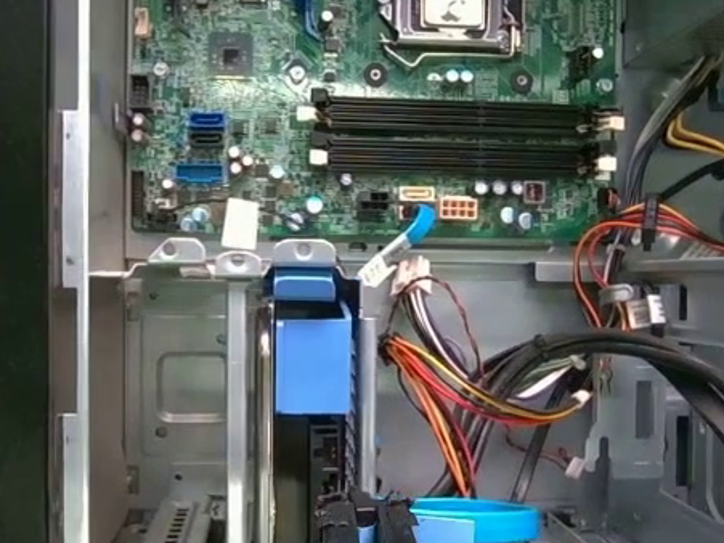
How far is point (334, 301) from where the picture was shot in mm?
178

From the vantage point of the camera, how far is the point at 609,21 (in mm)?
339

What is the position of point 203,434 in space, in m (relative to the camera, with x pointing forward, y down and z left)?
(0.320, 0.084, 0.082)

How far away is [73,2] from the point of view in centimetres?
15.5

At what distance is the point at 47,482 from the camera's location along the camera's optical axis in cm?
14.9

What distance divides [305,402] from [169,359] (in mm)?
166

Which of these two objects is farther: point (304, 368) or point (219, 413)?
point (219, 413)

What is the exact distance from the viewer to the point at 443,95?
1.064 ft

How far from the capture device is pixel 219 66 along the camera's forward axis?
0.308m

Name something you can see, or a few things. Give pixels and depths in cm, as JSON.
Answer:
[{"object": "motherboard", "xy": [362, 74], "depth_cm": 31.8}]

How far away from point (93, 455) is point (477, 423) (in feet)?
0.532

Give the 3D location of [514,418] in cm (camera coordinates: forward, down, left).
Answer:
(27.0, 6.2, -6.4)

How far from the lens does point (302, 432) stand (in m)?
0.178

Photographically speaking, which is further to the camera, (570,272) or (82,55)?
(570,272)

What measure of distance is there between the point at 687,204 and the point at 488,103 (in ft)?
0.413

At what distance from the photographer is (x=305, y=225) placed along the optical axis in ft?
1.030

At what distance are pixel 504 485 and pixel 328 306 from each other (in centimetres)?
21.1

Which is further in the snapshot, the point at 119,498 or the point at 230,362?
the point at 119,498
